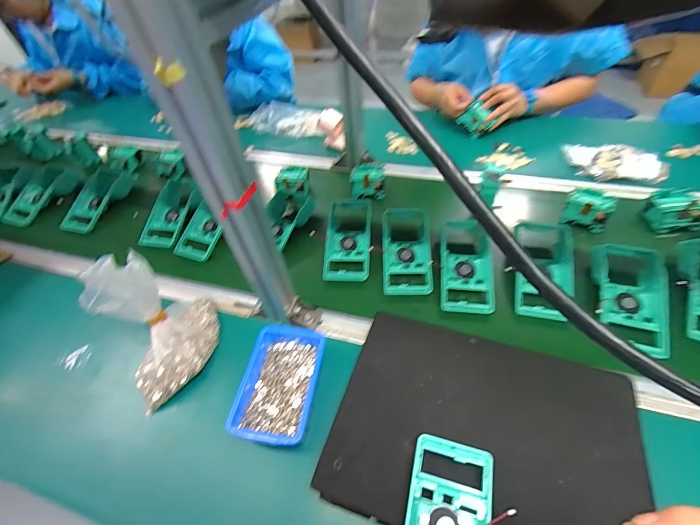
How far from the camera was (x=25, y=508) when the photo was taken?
1.10 meters

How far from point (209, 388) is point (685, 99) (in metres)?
1.41

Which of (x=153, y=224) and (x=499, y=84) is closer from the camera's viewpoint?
(x=153, y=224)

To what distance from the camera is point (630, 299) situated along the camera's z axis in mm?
506

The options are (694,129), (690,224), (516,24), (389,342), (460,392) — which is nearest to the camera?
(516,24)

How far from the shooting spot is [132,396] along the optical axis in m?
0.52

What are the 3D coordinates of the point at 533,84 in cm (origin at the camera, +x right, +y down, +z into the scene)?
(48.5, -47.1, 87.5)

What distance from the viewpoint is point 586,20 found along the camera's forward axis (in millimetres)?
280

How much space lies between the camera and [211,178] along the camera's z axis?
332 mm

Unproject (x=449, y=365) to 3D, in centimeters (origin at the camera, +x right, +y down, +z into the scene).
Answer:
(13.5, 14.0, 44.9)

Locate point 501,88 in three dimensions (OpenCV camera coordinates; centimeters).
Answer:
(38.0, -43.7, 83.0)

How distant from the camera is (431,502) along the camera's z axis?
13.88 inches

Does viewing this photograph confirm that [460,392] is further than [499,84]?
No

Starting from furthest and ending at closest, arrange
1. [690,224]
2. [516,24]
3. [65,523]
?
1. [65,523]
2. [690,224]
3. [516,24]

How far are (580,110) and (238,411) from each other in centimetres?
240.0

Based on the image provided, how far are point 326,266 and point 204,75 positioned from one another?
380 millimetres

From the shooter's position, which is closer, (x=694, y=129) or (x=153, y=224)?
(x=153, y=224)

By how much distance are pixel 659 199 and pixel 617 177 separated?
0.12 metres

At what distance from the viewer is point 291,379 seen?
1.548 ft

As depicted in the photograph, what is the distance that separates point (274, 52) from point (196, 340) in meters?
0.95

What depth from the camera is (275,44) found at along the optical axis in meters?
1.06

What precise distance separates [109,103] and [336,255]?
1264mm

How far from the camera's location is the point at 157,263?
27.33 inches
